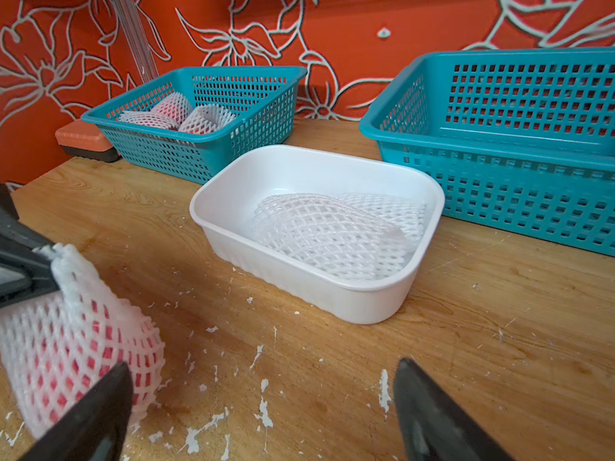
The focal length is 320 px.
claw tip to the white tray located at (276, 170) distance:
36.3 centimetres
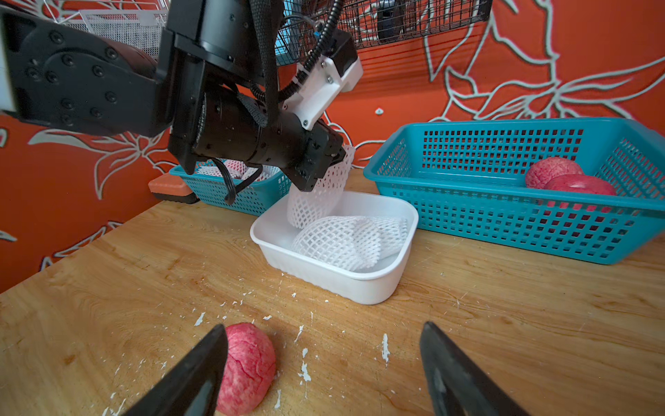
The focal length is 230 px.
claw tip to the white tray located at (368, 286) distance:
18.8 centimetres
